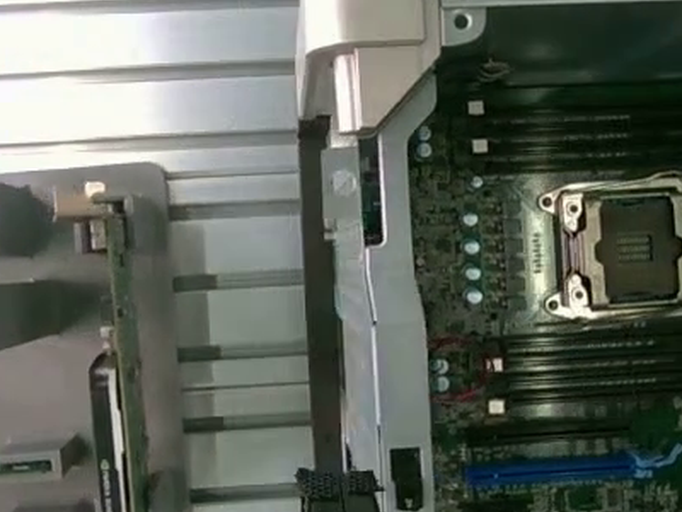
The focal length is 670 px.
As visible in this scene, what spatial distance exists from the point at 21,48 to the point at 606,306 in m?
0.35

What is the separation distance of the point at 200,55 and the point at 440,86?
136 mm

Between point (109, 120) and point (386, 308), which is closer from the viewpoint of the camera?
point (386, 308)

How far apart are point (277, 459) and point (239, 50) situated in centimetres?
23.3

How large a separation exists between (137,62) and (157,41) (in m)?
0.02

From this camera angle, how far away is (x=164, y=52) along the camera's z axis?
1.229 ft

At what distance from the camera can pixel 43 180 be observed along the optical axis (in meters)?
0.36

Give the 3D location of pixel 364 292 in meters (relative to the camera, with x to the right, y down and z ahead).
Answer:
(0.007, 0.012, 0.228)

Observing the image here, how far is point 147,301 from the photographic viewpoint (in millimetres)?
366

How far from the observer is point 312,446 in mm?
378

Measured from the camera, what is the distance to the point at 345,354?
32.1 cm

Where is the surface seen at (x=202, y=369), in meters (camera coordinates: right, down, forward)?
(-0.078, 0.064, 0.375)

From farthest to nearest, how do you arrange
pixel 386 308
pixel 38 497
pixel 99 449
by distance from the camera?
pixel 38 497 → pixel 99 449 → pixel 386 308

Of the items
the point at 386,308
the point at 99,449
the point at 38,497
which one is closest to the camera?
the point at 386,308

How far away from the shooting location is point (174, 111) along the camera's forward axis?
1.229 feet

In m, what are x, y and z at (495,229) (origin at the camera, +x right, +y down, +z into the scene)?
(0.083, -0.014, 0.369)

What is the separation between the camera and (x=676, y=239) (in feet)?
1.23

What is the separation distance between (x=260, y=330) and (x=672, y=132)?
0.25 m

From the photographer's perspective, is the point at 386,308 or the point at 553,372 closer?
the point at 386,308

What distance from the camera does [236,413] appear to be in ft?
1.24

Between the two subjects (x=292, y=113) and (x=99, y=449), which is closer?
(x=99, y=449)

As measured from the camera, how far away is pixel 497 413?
0.35 metres
